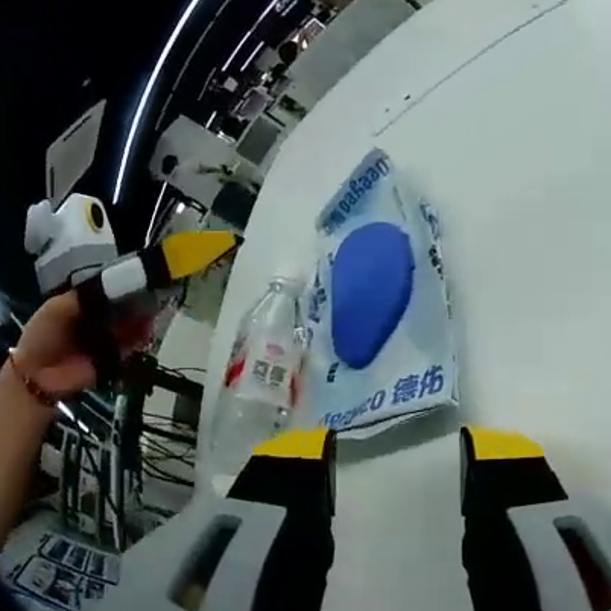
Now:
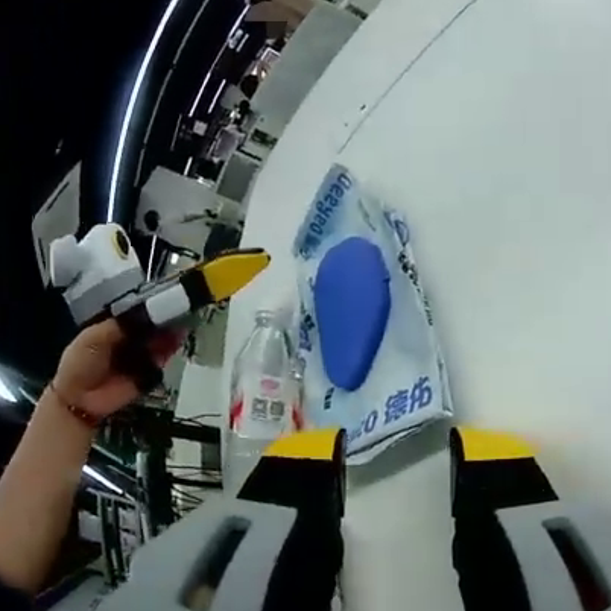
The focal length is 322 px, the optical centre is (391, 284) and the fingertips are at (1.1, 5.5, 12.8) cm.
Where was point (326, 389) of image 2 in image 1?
[330, 363]
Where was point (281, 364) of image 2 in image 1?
[288, 330]
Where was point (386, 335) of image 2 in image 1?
[403, 321]
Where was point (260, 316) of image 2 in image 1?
[275, 282]
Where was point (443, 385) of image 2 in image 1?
[454, 375]
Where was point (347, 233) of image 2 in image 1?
[376, 217]
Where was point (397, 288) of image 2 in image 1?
[421, 278]
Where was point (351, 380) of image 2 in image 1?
[360, 358]
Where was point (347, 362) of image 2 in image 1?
[357, 340]
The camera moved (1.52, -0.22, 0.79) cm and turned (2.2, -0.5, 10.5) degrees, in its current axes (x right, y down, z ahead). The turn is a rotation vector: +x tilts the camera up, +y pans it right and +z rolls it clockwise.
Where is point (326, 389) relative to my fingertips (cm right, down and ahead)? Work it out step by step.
In image 1: (330, 363)
Lens distortion: too large to triangulate
Depth ≈ 20.6 cm
Right of the camera ≈ -4.4 cm
Down from the camera ≈ 7.1 cm
Offset = (right, down, depth) - fingertips = (-4.4, 7.1, 20.6) - (1.1, 5.5, 12.8) = (-5.5, 1.6, 7.8) cm
Between the fingers? no
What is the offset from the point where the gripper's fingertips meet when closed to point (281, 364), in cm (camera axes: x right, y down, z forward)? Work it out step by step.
In image 1: (288, 330)
Lens distortion: too large to triangulate
Depth ≈ 23.0 cm
Right of the camera ≈ -8.4 cm
Down from the camera ≈ 6.1 cm
Offset = (right, down, depth) - fingertips = (-8.4, 6.1, 23.0) - (1.1, 5.5, 12.8) = (-9.5, 0.6, 10.2) cm
Between the fingers? no
